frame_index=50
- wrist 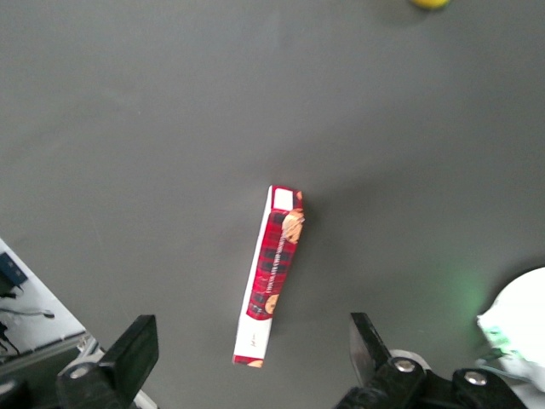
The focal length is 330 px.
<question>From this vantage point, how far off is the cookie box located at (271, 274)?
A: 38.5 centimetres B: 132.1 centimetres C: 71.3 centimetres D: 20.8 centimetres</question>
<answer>A</answer>
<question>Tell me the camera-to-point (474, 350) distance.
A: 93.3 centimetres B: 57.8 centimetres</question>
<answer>B</answer>
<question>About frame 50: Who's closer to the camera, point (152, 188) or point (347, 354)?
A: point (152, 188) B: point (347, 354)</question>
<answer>A</answer>
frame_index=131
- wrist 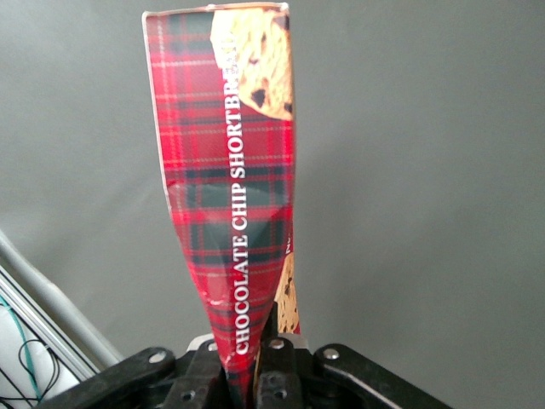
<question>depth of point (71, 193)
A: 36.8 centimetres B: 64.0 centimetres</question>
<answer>A</answer>
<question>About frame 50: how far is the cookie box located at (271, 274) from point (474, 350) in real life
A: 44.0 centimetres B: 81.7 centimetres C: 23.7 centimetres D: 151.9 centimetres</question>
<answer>A</answer>
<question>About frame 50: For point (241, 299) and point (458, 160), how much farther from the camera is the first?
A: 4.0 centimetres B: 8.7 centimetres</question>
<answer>B</answer>
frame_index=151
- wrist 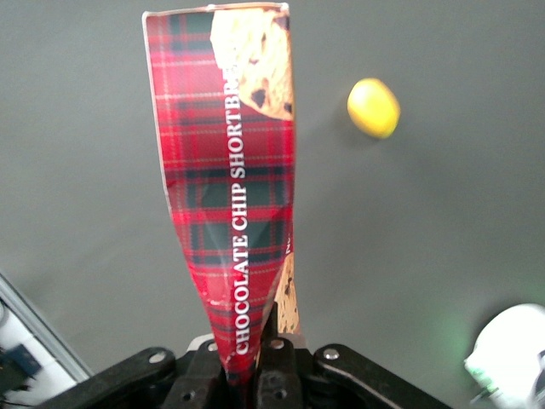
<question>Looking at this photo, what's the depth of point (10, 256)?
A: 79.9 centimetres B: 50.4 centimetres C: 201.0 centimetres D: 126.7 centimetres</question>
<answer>B</answer>
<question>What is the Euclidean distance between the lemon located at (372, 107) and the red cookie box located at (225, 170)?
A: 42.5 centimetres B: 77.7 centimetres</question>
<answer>A</answer>
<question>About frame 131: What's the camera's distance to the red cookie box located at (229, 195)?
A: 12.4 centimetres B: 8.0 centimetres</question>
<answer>B</answer>
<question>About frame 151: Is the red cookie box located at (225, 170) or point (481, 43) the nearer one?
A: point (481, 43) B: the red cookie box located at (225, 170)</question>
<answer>B</answer>
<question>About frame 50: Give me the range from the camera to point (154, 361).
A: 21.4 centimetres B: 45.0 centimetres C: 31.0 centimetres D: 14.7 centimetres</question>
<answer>D</answer>
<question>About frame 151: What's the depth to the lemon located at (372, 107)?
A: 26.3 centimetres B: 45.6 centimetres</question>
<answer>B</answer>
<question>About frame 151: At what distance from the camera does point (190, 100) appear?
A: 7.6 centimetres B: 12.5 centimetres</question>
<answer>A</answer>
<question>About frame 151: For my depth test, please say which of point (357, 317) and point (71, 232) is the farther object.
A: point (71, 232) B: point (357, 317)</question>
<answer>B</answer>
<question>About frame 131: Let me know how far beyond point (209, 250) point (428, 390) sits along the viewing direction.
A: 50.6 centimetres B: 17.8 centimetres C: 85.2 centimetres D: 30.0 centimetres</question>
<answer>D</answer>
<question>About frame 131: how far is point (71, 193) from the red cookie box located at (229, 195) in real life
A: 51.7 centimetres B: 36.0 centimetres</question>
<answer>B</answer>
